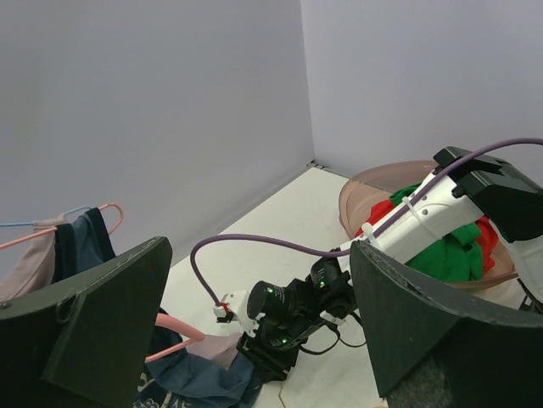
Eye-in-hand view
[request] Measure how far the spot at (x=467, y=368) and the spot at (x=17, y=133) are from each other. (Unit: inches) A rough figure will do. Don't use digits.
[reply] twenty-nine inches
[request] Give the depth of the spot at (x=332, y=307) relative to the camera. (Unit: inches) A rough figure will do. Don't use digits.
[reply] eighteen inches
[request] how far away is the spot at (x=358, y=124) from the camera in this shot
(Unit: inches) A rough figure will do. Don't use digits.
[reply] forty inches
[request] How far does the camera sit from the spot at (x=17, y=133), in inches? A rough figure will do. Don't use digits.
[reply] twenty-three inches
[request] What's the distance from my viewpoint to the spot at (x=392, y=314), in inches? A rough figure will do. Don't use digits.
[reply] four inches
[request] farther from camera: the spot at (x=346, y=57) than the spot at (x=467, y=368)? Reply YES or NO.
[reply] YES
